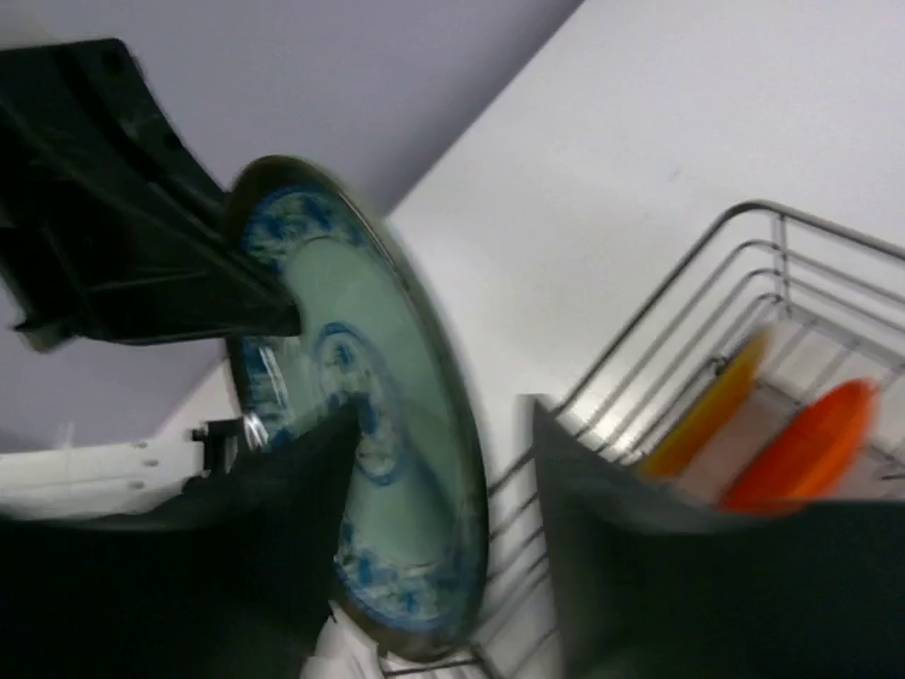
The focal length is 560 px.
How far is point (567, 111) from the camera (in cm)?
65.8
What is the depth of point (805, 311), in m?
0.425
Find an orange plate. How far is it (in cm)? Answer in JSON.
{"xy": [827, 423], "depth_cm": 29.9}
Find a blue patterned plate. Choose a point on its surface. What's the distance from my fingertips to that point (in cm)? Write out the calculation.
Where the fingertips would meet: pixel (443, 406), depth ≈ 14.9 cm
Blue patterned plate: pixel (372, 345), depth ≈ 16.1 cm
Forward = object depth - fingertip depth = 16.1 - 14.9 = 1.2 cm
Right of the fingertips ≈ -2.1 cm
Down from the fingertips ≈ -1.6 cm
Straight-line distance = √(forward² + right² + down²) = √(1.2² + (-2.1)² + (-1.6)²) = 2.9 cm
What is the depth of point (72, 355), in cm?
65.1
